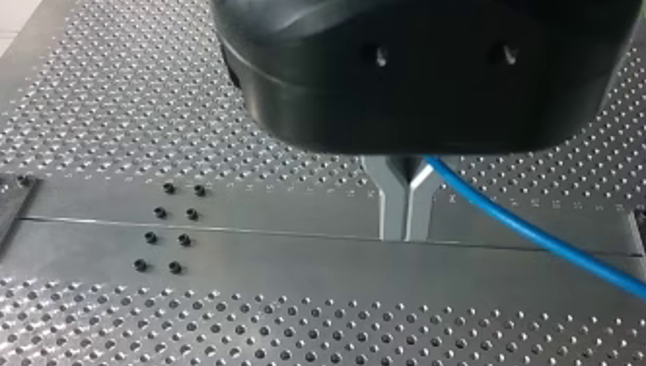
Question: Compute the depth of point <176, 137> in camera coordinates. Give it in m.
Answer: 0.636 m, roughly.

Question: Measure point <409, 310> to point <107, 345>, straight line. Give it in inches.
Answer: Looks like 9.7 in.

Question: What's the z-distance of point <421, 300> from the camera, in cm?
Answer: Maybe 49.4 cm.

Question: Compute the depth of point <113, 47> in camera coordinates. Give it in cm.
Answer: Approximately 74.5 cm.

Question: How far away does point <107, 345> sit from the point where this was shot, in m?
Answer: I'd estimate 0.482 m.

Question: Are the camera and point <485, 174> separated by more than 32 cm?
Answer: yes

